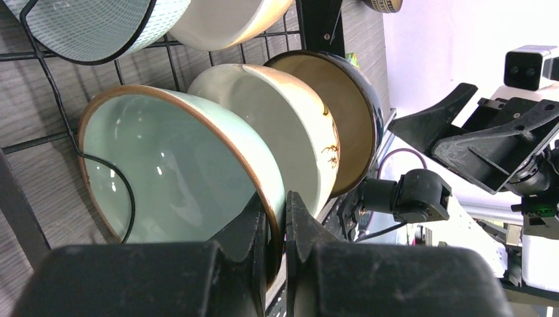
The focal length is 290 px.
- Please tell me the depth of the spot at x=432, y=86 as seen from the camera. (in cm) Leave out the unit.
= 66.3
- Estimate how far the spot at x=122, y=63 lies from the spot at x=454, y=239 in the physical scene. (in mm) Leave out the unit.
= 544
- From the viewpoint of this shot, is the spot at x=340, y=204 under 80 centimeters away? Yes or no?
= yes
